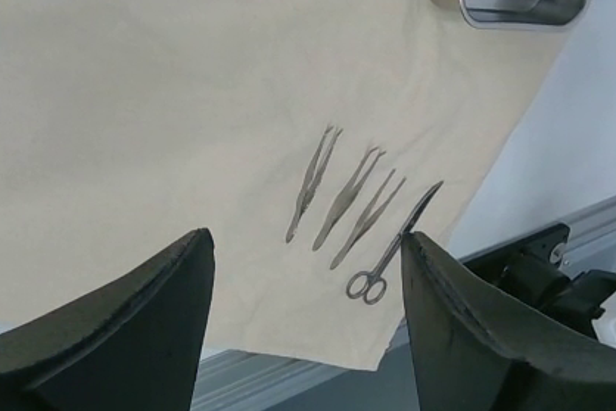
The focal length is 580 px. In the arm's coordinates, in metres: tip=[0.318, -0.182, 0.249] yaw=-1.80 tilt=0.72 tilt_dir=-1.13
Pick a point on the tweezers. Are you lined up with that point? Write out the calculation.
Tweezers: pixel (323, 153)
Spot straight below the gripper: (91, 49)
Gap right in the image: about 0.155 m
Gap up in the image: about -0.104 m
Image right, in the arm's axes = (cos(yaw), sin(yaw)) = (cos(-1.80), sin(-1.80)) = (-0.227, -0.974)
Image up, in the arm's axes = (-sin(yaw), cos(yaw)) = (0.974, -0.227)
Move = gap right * image right + gap up * image up = 0.155 * (-0.227, -0.974) + (-0.104) * (0.974, -0.227) = (-0.136, -0.127) m
Target = tip + move = (0.318, -0.182) + (-0.136, -0.127) = (0.182, -0.309) m
Length of the move = sqrt((-0.136)^2 + (-0.127)^2) = 0.186 m
Lined up (within 0.02 m)? 0.186 >= 0.02, so no
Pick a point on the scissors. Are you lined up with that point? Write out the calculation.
Scissors: pixel (372, 277)
Spot straight below the gripper: (91, 49)
Gap right in the image: about 0.212 m
Gap up in the image: about -0.246 m
Image right, in the arm's axes = (cos(yaw), sin(yaw)) = (cos(-1.80), sin(-1.80)) = (-0.227, -0.974)
Image up, in the arm's axes = (-sin(yaw), cos(yaw)) = (0.974, -0.227)
Move = gap right * image right + gap up * image up = 0.212 * (-0.227, -0.974) + (-0.246) * (0.974, -0.227) = (-0.288, -0.151) m
Target = tip + move = (0.318, -0.182) + (-0.288, -0.151) = (0.030, -0.333) m
Length of the move = sqrt((-0.288)^2 + (-0.151)^2) = 0.325 m
Lined up (within 0.02 m)? 0.325 >= 0.02, so no
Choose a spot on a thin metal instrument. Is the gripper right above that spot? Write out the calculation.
Thin metal instrument: pixel (347, 198)
Spot straight below the gripper: (91, 49)
Gap right in the image: about 0.179 m
Gap up in the image: about -0.149 m
Image right, in the arm's axes = (cos(yaw), sin(yaw)) = (cos(-1.80), sin(-1.80)) = (-0.227, -0.974)
Image up, in the arm's axes = (-sin(yaw), cos(yaw)) = (0.974, -0.227)
Move = gap right * image right + gap up * image up = 0.179 * (-0.227, -0.974) + (-0.149) * (0.974, -0.227) = (-0.186, -0.141) m
Target = tip + move = (0.318, -0.182) + (-0.186, -0.141) = (0.132, -0.323) m
Length of the move = sqrt((-0.186)^2 + (-0.141)^2) = 0.233 m
Lined up (within 0.02 m)? 0.233 >= 0.02, so no
